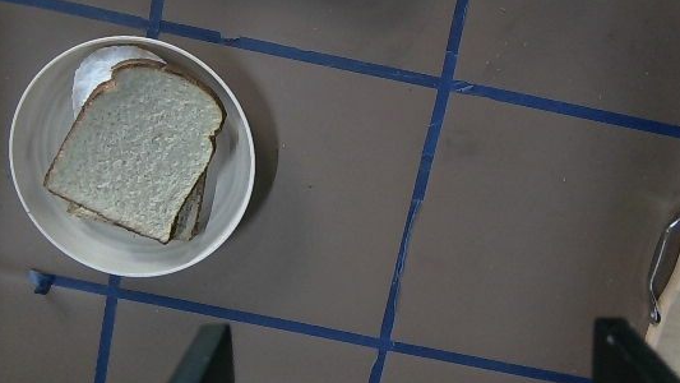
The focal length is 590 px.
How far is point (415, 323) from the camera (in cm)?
52.5
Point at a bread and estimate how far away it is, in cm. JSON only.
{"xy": [137, 151], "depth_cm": 46.1}
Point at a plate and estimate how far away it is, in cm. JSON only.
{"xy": [109, 248], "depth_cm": 50.3}
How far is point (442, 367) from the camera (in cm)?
53.2
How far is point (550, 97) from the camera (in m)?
0.492
